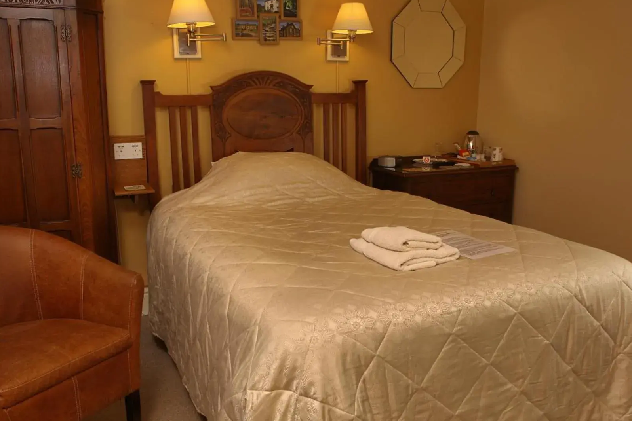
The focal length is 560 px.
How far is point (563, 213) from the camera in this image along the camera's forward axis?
3589 mm

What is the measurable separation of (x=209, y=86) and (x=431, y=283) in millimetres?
2088

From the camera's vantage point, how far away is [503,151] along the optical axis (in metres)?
3.99

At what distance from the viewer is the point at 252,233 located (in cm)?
235

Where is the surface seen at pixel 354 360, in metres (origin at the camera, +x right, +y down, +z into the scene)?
(0.10, 0.40, 1.49)

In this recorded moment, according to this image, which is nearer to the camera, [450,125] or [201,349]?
[201,349]

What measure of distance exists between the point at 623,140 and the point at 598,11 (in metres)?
0.76

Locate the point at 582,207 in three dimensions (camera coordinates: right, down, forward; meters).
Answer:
(1.62, -0.02, 3.47)

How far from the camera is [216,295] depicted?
1.87 metres

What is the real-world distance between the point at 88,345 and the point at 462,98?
3.20 m

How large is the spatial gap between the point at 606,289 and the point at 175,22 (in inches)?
93.7

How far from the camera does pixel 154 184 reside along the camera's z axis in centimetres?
319

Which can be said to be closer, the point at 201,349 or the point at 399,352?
the point at 399,352

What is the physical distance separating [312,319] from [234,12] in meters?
2.37

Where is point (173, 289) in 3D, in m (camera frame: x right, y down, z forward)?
(-0.62, 0.34, 2.43)

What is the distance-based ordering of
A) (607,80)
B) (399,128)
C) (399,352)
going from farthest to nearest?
1. (399,128)
2. (607,80)
3. (399,352)

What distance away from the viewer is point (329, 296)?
5.35 feet

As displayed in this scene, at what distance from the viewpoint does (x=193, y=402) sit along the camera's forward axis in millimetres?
2231

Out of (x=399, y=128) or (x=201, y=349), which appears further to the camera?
(x=399, y=128)

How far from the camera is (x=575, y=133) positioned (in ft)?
11.3

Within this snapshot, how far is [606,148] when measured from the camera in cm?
328

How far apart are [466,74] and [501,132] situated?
0.50 meters

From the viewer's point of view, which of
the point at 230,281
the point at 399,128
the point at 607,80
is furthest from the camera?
the point at 399,128
